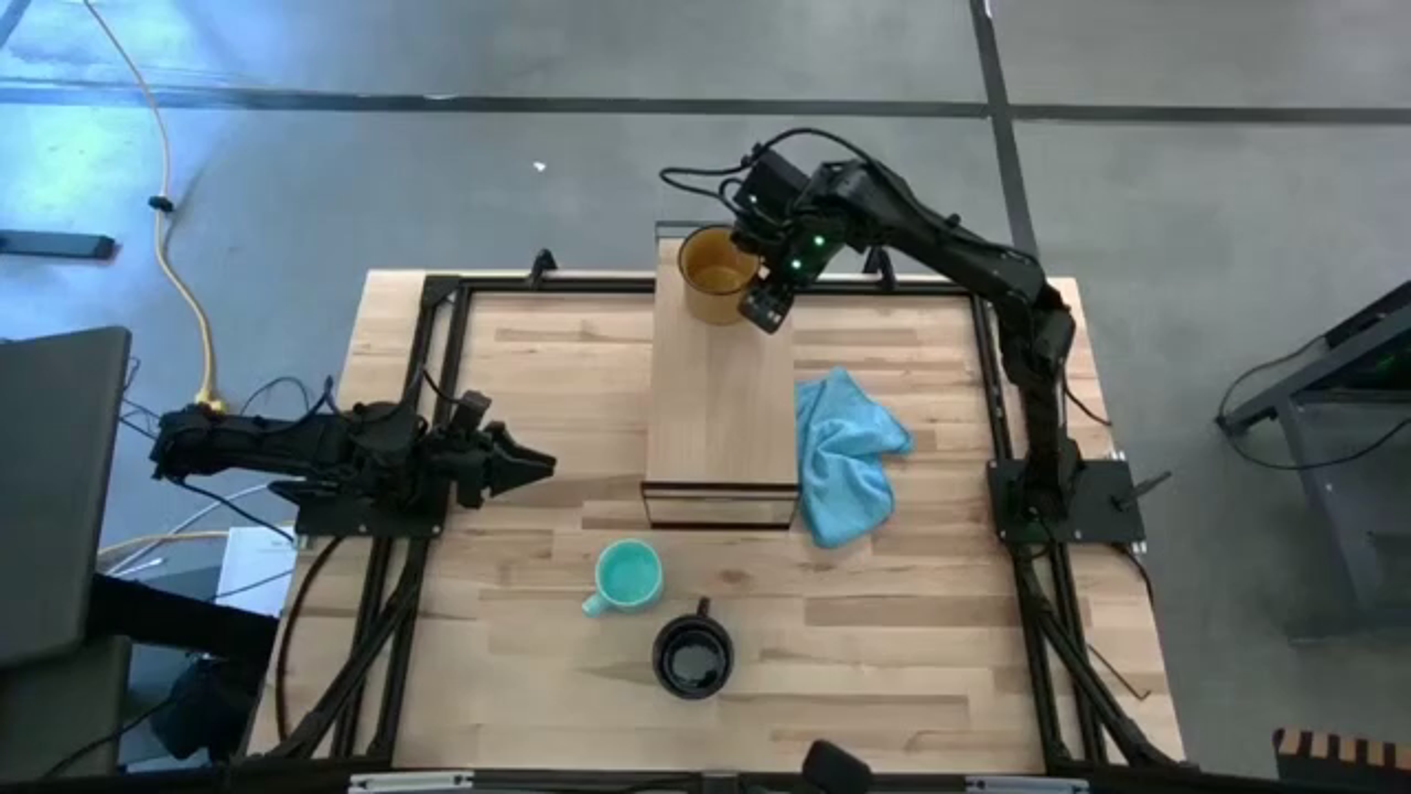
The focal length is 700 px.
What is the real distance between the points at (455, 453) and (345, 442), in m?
0.126
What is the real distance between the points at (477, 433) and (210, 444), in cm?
30.5
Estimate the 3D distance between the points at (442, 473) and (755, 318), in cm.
41.8
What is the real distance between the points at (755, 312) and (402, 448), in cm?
42.8
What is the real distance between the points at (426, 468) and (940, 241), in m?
0.630
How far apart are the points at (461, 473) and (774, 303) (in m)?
0.407
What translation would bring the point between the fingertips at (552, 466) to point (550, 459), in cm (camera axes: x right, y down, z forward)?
-0.6, -0.7, 1.6
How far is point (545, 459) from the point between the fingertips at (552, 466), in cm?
2.1
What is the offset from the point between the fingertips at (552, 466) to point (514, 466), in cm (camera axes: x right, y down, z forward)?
-3.7, -0.4, -4.0
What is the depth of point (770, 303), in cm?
83.0
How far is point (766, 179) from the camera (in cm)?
74.3
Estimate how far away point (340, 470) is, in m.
0.815
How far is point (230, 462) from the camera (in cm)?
89.8
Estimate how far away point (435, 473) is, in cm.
84.3
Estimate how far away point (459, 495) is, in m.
0.785
